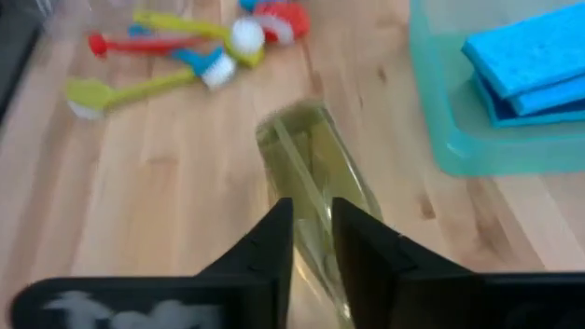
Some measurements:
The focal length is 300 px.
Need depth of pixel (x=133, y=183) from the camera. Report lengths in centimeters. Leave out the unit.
29.6
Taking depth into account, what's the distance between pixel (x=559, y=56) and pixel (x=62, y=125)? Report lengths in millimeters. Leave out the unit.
490
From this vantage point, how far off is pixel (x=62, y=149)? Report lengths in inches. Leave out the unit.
13.0
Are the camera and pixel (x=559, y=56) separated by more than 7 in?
yep
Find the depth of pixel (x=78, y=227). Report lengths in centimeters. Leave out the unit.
28.2
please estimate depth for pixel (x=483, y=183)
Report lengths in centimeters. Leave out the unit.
24.5
